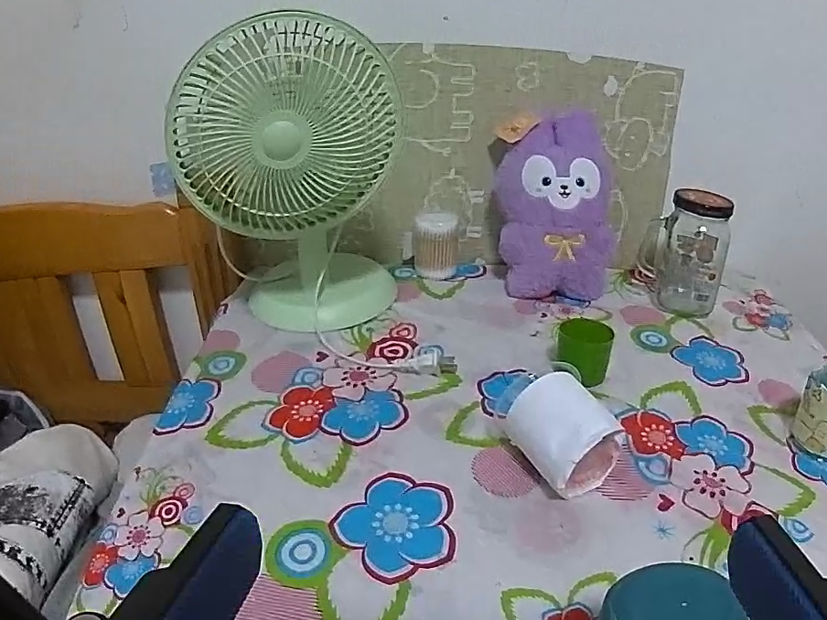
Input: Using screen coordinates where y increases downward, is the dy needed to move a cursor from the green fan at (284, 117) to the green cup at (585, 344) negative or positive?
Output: positive
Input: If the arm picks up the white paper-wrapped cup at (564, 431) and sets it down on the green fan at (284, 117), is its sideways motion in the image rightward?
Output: no
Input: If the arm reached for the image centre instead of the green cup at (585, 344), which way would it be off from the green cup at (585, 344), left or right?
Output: left
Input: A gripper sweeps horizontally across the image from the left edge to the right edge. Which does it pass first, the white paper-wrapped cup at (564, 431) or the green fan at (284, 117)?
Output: the green fan
